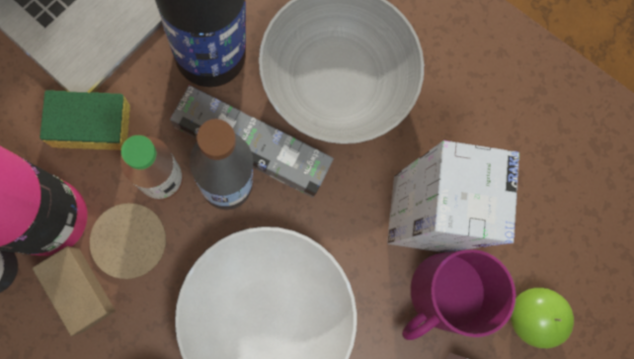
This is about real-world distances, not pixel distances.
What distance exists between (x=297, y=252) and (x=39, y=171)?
279 mm

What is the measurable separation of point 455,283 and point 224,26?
0.391 metres

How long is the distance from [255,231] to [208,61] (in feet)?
0.619

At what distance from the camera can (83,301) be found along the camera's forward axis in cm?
59.8

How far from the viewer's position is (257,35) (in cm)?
71.8

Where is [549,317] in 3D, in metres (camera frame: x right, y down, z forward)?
(0.247, 0.147, 0.639)

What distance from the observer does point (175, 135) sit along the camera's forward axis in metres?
0.685

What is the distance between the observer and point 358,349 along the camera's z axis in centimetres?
66.8

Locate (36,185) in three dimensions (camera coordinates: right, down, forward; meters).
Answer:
(-0.246, 0.005, 0.497)

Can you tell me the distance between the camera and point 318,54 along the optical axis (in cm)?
71.9

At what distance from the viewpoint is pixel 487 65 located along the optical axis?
747 mm

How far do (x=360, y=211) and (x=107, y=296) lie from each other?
30.7 centimetres

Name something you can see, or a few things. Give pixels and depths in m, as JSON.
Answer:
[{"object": "bottle", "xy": [151, 167], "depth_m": 0.547}, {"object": "bowl", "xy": [266, 319], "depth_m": 0.657}]

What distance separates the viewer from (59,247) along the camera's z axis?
0.618m

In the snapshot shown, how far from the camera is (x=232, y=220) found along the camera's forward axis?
26.61 inches
